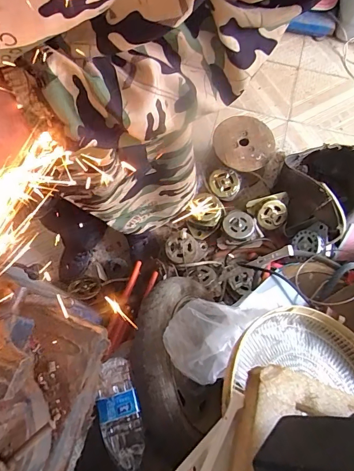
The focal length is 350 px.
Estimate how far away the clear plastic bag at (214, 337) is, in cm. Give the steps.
Opposite edges: (254, 309), (202, 386)
Physical span ≈ 21.3 cm
Apparent span = √((254 − 202)² + (386 − 309)²) = 93 px
Distance = focal length × physical span / apparent span = 350 × 21.3 / 93 = 80.2 cm
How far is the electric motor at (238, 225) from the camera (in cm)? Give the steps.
Opposite edges: (221, 225), (255, 225)
Physical span ≈ 12.2 cm
Apparent span = 255 − 221 = 34 px
Distance = focal length × physical span / apparent span = 350 × 12.2 / 34 = 125.6 cm
